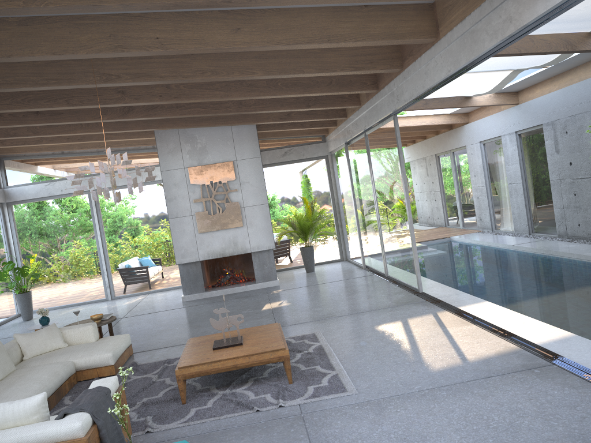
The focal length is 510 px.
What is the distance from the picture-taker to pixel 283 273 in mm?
12269

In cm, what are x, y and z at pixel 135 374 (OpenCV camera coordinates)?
(-181, 174, 581)

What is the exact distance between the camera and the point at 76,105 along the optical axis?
7277mm

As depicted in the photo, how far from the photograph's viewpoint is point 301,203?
12780 millimetres

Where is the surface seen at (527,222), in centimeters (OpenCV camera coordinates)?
(552, 2, 1215)

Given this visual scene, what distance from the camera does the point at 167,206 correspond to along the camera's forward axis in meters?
10.3

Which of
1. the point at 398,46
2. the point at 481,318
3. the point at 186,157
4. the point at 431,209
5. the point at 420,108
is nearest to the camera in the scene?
the point at 481,318

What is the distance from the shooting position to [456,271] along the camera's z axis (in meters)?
9.40

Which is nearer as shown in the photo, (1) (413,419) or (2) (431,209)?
(1) (413,419)

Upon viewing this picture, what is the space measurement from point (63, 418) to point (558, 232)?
10.5 meters

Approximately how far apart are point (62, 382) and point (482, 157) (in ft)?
39.0

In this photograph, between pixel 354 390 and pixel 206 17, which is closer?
pixel 354 390

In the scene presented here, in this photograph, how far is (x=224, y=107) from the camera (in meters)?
8.64

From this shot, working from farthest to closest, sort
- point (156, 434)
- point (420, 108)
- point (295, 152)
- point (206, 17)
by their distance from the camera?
point (295, 152), point (420, 108), point (206, 17), point (156, 434)

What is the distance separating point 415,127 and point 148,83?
1079 centimetres

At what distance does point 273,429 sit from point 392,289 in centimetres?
485

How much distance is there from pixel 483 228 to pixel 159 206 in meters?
8.86

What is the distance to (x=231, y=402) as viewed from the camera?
14.8 ft

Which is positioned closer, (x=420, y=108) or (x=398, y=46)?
(x=398, y=46)

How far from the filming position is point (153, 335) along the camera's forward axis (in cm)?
775

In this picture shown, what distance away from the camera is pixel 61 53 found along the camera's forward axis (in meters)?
4.99

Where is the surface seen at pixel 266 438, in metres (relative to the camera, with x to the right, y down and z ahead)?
(-0.21, 1.59, 3.74)

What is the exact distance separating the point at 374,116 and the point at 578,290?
3881mm
